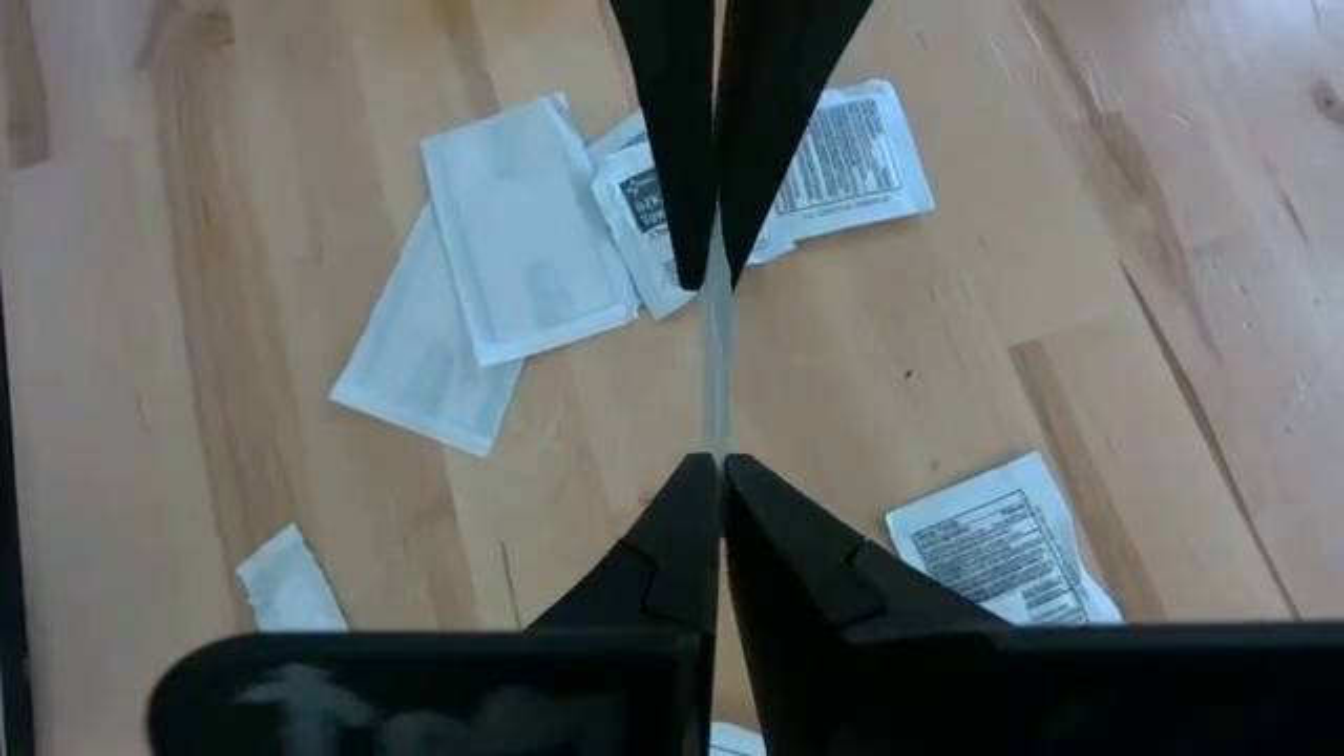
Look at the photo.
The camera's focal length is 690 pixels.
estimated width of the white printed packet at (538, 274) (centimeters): 5
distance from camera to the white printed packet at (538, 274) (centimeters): 22
